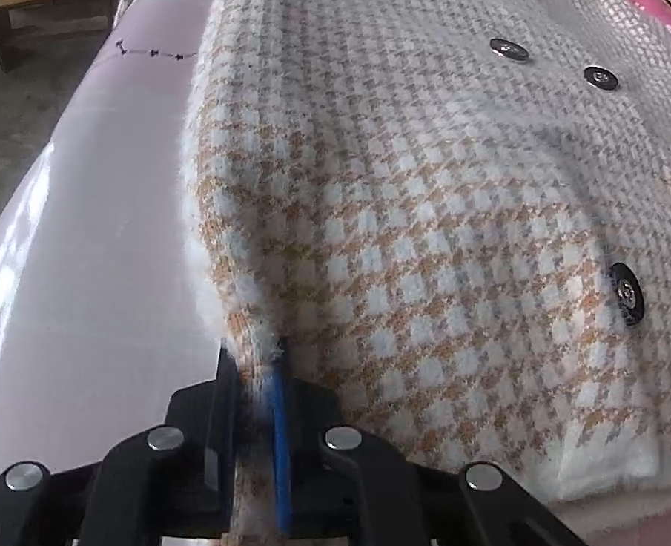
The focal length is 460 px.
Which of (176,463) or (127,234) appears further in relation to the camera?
(127,234)

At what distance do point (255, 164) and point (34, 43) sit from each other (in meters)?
1.136

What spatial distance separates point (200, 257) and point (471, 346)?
0.083 metres

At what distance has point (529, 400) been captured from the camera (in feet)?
0.430

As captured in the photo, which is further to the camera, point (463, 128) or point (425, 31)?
point (425, 31)

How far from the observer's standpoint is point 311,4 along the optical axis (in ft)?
0.708

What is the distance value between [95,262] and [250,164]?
6.2 cm

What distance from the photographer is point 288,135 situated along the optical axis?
0.493 feet

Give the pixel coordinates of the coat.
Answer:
[460, 184]

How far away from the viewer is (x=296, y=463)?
0.078m

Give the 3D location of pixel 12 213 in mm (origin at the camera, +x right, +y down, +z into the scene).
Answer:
(-120, -21, 139)

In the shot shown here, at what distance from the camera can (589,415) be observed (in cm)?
12.9

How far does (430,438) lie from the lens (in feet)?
0.400

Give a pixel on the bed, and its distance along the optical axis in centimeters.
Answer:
(74, 243), 13.8 centimeters

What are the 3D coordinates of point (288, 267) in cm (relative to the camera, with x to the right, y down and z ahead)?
(-1.3, -0.2, 12.9)

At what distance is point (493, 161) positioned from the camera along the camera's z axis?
0.529ft

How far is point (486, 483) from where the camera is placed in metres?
0.071

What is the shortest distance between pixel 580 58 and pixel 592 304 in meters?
0.232

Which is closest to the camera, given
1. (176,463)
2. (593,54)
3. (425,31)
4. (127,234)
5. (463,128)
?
(176,463)
